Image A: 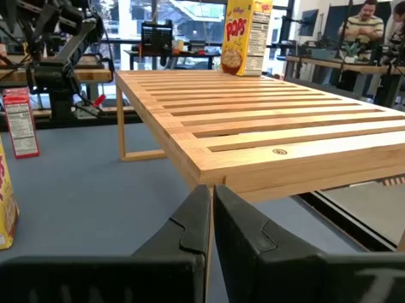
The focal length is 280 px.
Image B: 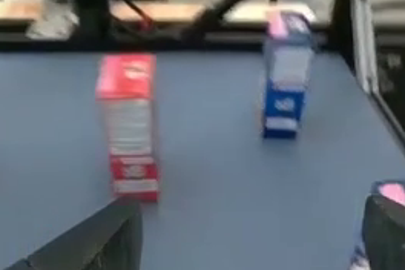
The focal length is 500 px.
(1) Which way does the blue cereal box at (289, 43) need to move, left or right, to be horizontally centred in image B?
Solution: left
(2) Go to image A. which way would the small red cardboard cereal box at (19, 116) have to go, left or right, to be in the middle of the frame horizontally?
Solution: right
